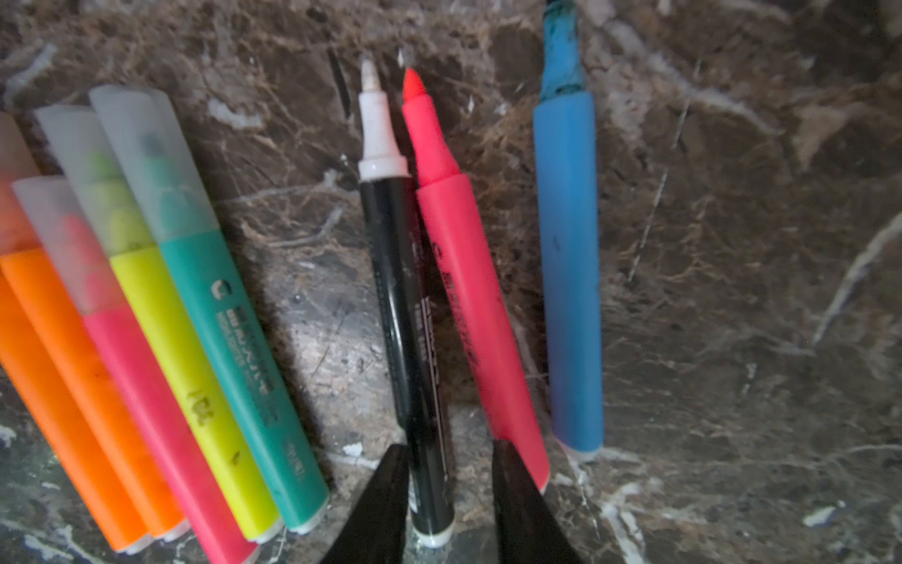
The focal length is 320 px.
Left of the end effector or right of it, where's the blue pen seen at [565, 110]?
right
Quick one: depth of the blue pen seen at [565, 110]?
about 75 mm
Determine if the end effector, advanced 40 mm along its pointing direction, would still be short of the bare red pen seen at [446, 196]. Yes or no?
no
How deep is the black pen seen at [386, 183] relative to the fingertips, in the gripper's pointing direction?
about 19 mm
Which way and how far, horizontally and vertically, to line the fingers up with the black pen seen at [386, 183]?
left by 17 mm, up by 73 mm
By how much, and which way, is the orange pen seen at [123, 447] off to the side of the gripper?
left by 105 mm
Compute the x-y correction (tool frame, no approach) needed to point the gripper at the bare red pen seen at [446, 196].
left by 1 mm, up by 70 mm
